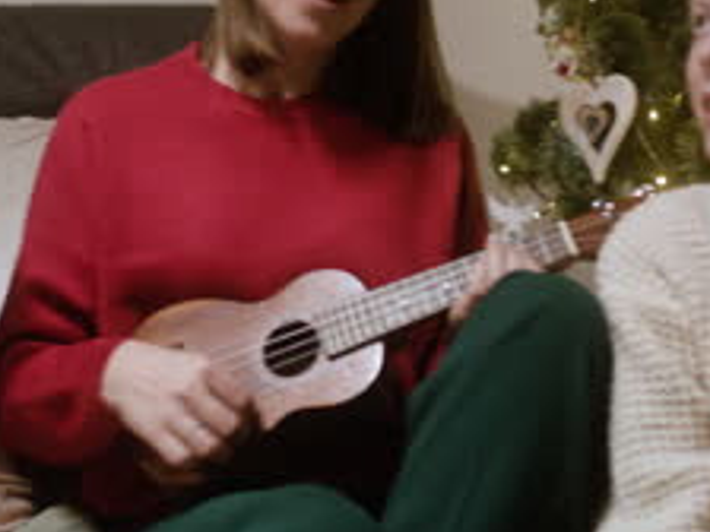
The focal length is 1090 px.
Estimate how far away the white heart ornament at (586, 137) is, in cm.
158.6
